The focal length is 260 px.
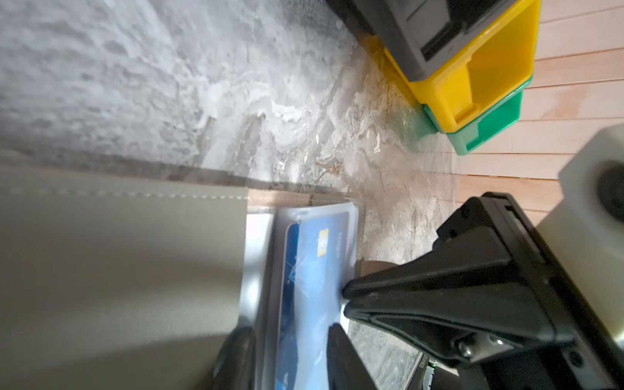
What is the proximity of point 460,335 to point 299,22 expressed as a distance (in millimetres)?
162

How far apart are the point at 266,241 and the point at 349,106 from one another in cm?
8.8

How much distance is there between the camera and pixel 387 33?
0.108m

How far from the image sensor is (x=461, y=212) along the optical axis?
169 mm

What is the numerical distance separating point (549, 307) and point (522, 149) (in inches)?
25.32

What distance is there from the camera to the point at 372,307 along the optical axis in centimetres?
13.1

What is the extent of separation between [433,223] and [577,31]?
0.530 meters

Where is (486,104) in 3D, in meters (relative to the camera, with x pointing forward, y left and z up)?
(0.229, -0.143, 0.070)

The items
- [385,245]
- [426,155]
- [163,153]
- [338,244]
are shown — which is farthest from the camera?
[426,155]

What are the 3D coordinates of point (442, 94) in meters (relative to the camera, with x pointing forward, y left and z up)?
(0.171, -0.080, 0.059)

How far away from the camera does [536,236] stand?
149mm

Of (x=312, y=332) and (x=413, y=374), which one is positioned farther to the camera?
(x=413, y=374)

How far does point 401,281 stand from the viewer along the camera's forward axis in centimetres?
13.4

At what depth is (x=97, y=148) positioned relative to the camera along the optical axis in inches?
2.11

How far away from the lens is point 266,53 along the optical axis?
0.301 ft

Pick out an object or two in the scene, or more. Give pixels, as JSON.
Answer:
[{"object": "card holder", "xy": [86, 293]}]

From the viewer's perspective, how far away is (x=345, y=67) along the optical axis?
14.0cm

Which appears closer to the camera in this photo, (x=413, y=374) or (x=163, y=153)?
(x=163, y=153)
